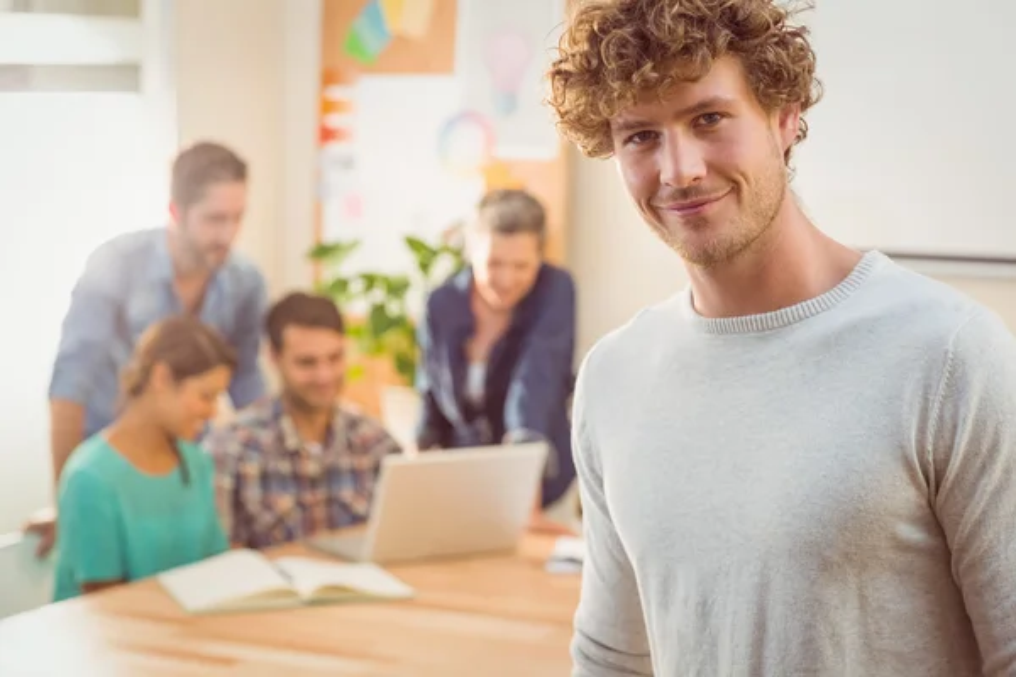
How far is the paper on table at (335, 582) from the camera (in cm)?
283.8
